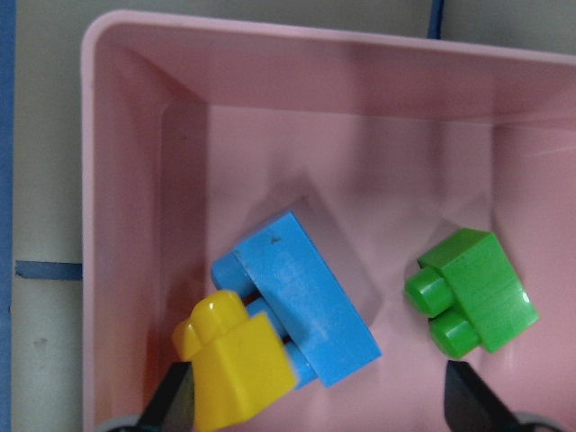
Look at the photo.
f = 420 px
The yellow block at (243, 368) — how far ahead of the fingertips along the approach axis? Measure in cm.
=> About 3.5 cm, forward only.
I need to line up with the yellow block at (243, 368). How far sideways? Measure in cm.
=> 3.5 cm to the left, more or less.
